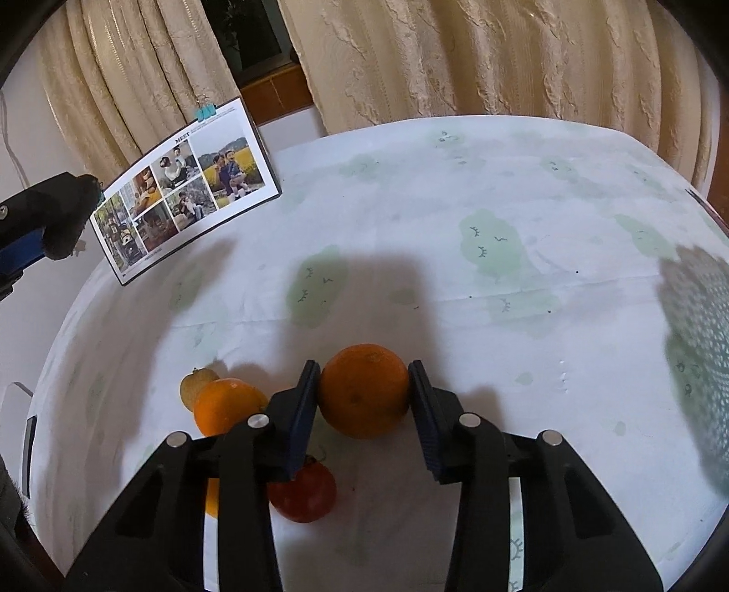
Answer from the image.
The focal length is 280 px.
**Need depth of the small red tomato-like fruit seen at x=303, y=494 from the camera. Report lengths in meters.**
0.086 m

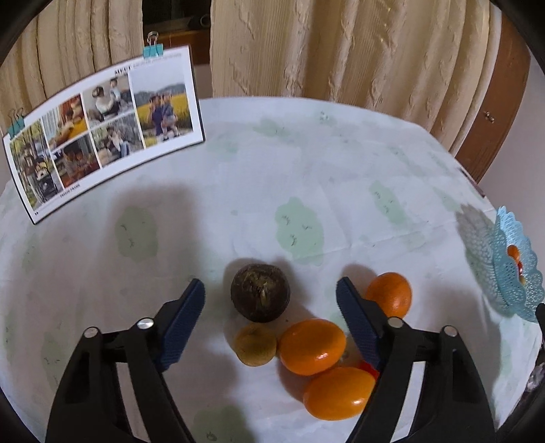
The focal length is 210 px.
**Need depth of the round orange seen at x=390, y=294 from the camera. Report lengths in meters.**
0.122 m

